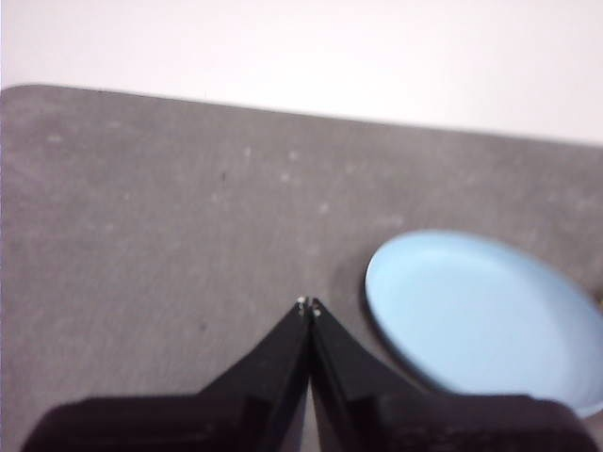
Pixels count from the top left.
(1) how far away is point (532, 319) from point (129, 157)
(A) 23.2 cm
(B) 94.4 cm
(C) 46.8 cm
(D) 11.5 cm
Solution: C
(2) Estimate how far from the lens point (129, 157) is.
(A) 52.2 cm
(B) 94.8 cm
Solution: A
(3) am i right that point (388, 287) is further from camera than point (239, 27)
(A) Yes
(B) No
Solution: B
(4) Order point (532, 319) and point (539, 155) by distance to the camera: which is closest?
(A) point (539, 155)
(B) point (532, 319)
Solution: B
